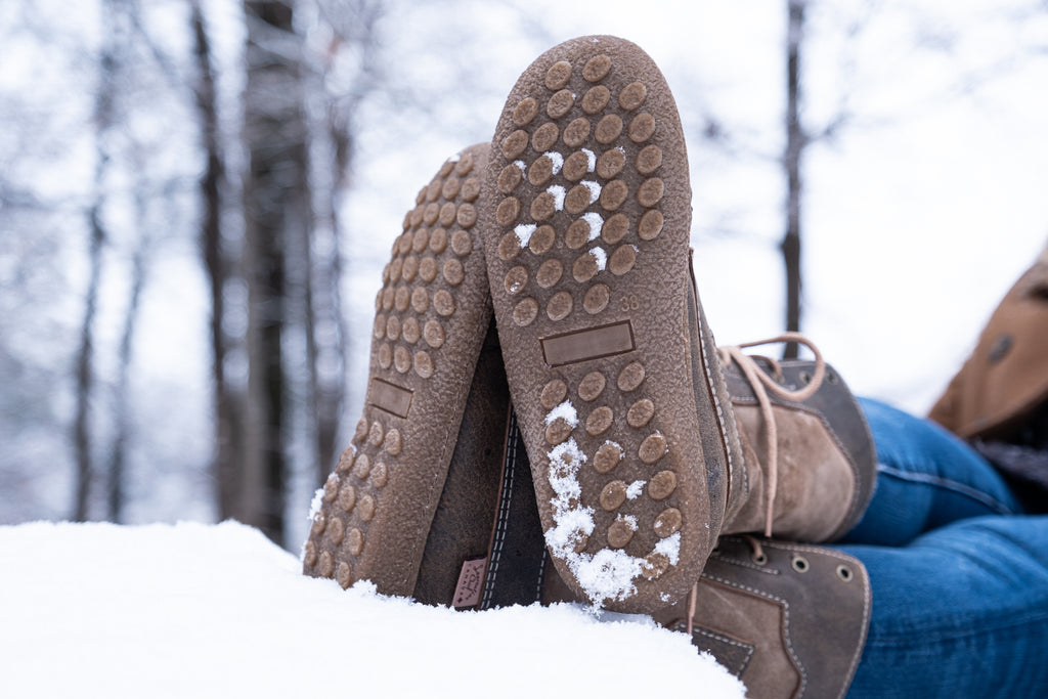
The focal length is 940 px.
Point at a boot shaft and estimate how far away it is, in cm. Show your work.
Location: (799, 451)
Opposite edges: (785, 361), (817, 539)
Apparent span = √((817 - 785)² + (539 - 361)²) = 181 px
Actual span ≈ 11.1 cm
Depth = focal length · actual span / apparent span = 940 · 11.1 / 181 = 57.6 cm
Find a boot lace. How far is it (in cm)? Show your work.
Location: (766, 401)
Opposite edges: (770, 535), (772, 339)
Apparent span = √((772 - 770)² + (535 - 339)²) = 196 px
Actual span ≈ 11.9 cm
Depth = focal length · actual span / apparent span = 940 · 11.9 / 196 = 57.1 cm
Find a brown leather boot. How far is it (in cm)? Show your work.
Location: (608, 321)
Opposite edges: (570, 41), (642, 607)
Apparent span = √((642 - 570)² + (607 - 41)²) = 571 px
Actual span ≈ 28.0 cm
Depth = focal length · actual span / apparent span = 940 · 28.0 / 571 = 46.1 cm
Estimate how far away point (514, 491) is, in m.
0.504
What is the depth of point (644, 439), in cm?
45.2
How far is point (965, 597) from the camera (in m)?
0.536
